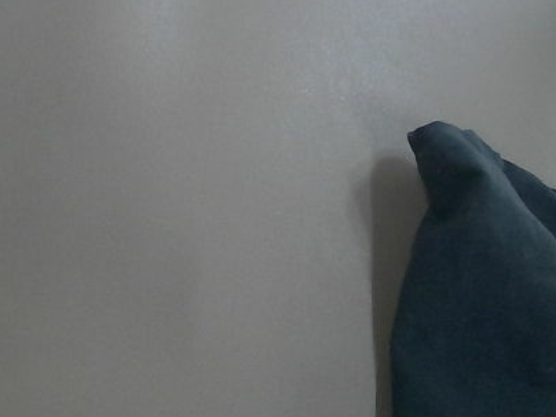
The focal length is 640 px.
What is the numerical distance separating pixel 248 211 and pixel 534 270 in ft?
0.413

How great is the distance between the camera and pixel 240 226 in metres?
0.266

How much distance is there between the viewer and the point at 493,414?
10.10 inches

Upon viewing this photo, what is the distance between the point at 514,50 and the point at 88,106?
235 mm

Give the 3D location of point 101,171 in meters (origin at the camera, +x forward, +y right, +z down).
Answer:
(0.252, -0.069, -0.015)

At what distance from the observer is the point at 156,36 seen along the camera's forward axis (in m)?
0.278

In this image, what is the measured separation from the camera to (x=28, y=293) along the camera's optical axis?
0.756ft

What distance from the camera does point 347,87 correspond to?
30.6 cm

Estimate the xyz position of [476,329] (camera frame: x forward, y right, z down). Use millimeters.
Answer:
(264, 83, 50)

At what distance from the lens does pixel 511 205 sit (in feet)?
0.948

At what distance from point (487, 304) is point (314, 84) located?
126 mm

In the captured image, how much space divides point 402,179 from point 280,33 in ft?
0.296

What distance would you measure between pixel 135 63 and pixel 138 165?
0.045 metres

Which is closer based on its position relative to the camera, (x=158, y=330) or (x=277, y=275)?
(x=158, y=330)

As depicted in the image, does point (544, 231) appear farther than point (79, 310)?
Yes

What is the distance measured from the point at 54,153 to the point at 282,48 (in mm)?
115

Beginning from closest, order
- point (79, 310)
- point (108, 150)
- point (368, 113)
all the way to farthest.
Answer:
1. point (79, 310)
2. point (108, 150)
3. point (368, 113)

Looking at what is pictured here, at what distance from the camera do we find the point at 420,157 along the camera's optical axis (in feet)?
0.983

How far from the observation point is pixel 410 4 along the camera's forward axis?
0.336m

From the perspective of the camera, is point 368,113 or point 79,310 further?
point 368,113

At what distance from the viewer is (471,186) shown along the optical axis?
288 mm

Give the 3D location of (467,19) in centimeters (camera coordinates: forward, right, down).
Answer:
(34.8, 10.4, -10.4)

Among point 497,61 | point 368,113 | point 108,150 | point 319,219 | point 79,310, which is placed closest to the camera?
point 79,310
